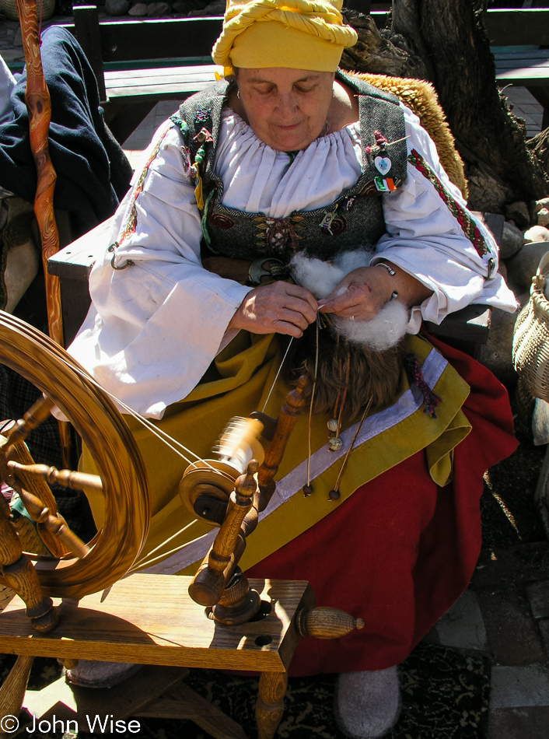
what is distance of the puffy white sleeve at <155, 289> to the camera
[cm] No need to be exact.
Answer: around 156 centimetres
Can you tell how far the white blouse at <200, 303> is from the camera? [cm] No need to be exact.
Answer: around 153 centimetres
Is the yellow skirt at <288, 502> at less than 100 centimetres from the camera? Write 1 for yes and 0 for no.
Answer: 0
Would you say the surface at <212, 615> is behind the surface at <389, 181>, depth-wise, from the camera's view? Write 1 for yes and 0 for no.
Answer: 0
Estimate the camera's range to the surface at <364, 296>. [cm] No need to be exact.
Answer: around 149 centimetres
